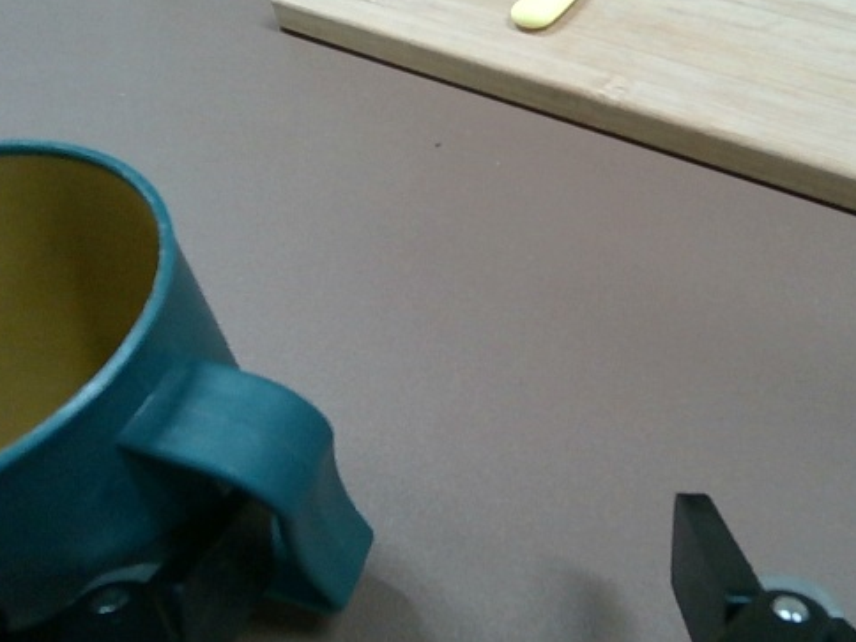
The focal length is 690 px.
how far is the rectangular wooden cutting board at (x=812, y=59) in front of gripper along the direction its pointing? 156 mm.
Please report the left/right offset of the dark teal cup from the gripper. 46 mm left.
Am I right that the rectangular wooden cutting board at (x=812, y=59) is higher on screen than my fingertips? Yes.
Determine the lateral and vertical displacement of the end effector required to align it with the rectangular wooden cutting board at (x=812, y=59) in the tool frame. 143 mm right / 145 mm up.
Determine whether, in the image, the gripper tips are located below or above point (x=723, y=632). Above.
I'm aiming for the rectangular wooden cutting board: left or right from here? Right.
